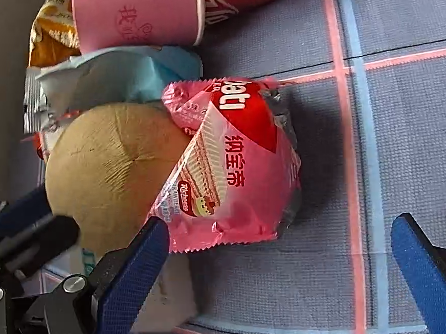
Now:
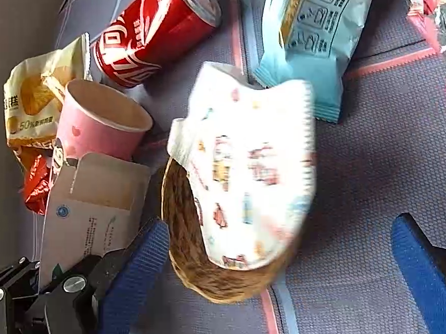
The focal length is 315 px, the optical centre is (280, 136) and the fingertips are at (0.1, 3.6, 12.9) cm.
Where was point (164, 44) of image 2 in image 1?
out of view
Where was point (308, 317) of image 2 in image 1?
[401, 285]
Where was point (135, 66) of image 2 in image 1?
[214, 6]
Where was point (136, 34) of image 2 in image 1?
out of view
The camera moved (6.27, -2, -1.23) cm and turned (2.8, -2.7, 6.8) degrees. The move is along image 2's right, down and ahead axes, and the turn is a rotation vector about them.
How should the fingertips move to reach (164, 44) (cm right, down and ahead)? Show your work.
In image 1: out of view, so can't triangulate
Depth by eye ≈ 20.6 cm
Right of the camera ≈ -8.2 cm
Down from the camera ≈ -6.5 cm
From the fingertips = (right, down, depth) − fingertips = (-8.2, -6.5, 20.6) − (0.1, 3.6, 12.9) = (-8.3, -10.1, 7.7) cm
Between the fingers? no
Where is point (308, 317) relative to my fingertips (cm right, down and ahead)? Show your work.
In image 1: (401, 285)
Lens distortion: too large to triangulate
Depth by eye ≈ 14.6 cm
Right of the camera ≈ 1.5 cm
Down from the camera ≈ 9.6 cm
From the fingertips = (right, down, depth) − fingertips = (1.5, 9.6, 14.6) − (0.1, 3.6, 12.9) = (1.4, 6.0, 1.7) cm
Between the fingers? no
